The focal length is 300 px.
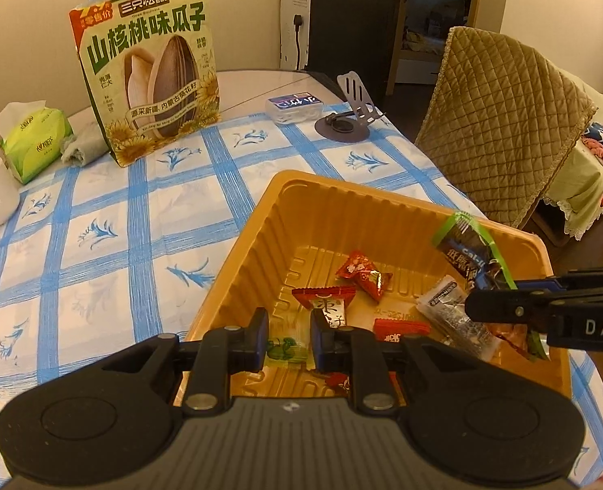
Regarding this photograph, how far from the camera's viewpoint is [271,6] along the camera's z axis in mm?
824

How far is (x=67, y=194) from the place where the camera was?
332mm

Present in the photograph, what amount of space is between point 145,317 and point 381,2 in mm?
953

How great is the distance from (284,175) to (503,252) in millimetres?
220

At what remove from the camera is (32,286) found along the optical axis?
0.776ft

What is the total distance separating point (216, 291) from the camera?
18.2 cm

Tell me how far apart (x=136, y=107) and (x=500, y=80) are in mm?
760

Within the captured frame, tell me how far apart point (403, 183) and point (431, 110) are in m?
0.538

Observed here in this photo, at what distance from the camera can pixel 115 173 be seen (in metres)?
0.364

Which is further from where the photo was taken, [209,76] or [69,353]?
[209,76]

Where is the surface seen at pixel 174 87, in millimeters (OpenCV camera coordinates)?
(-177, -221, 356)

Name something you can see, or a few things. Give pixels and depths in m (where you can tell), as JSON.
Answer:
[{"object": "quilted chair", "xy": [501, 127], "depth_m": 0.578}, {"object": "small box", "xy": [295, 106], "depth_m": 0.436}, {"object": "phone stand", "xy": [347, 119]}, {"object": "large sunflower-seed bag", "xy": [153, 74], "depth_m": 0.320}, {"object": "silver packet", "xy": [449, 309], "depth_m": 0.228}, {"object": "small yellow-green candy packet", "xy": [286, 348]}]

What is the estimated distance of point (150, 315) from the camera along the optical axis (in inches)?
9.26

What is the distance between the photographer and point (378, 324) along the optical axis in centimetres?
23.2

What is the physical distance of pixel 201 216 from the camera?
0.314 m

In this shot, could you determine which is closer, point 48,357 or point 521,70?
point 48,357

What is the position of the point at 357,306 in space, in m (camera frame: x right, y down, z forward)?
(0.048, 0.052, 0.253)

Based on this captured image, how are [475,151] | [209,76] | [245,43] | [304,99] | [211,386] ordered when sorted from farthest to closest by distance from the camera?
[245,43] > [475,151] > [304,99] > [209,76] > [211,386]
